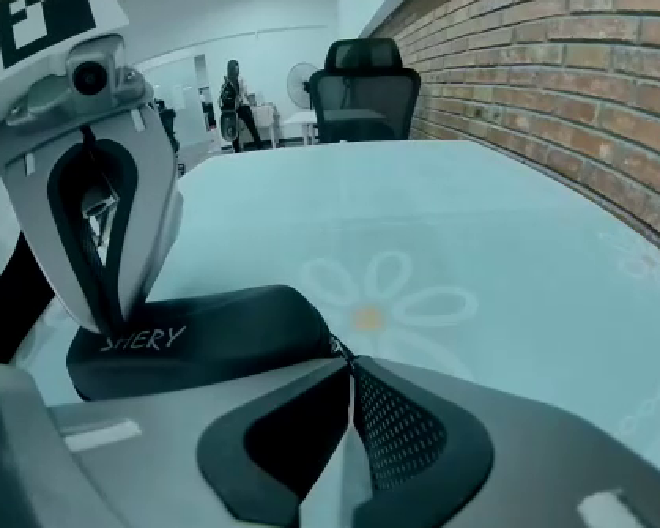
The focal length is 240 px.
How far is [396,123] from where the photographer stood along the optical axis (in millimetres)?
961

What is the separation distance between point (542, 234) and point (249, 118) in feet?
14.75

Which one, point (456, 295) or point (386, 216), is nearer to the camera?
point (456, 295)

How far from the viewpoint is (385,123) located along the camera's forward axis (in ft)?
3.18

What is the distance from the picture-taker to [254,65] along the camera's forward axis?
131.67 inches

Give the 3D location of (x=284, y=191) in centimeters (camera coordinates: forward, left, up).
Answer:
(37.6, 7.6, 11.7)

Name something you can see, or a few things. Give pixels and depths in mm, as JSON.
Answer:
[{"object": "case", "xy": [192, 336], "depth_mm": 103}, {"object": "office chair", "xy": [364, 78], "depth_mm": 882}]

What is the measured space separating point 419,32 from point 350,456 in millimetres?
1600

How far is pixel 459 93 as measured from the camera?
69.7 centimetres

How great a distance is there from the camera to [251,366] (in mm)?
98

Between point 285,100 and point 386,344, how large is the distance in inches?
183.34

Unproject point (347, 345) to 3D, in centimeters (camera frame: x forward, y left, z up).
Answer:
(15.5, -1.1, -5.5)

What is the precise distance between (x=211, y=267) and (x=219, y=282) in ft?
0.09

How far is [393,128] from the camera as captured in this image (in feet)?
3.19

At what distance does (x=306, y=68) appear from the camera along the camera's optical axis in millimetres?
3301

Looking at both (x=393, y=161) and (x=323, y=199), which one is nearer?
(x=323, y=199)

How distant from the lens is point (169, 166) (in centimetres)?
11.0

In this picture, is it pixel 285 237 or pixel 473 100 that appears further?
pixel 473 100
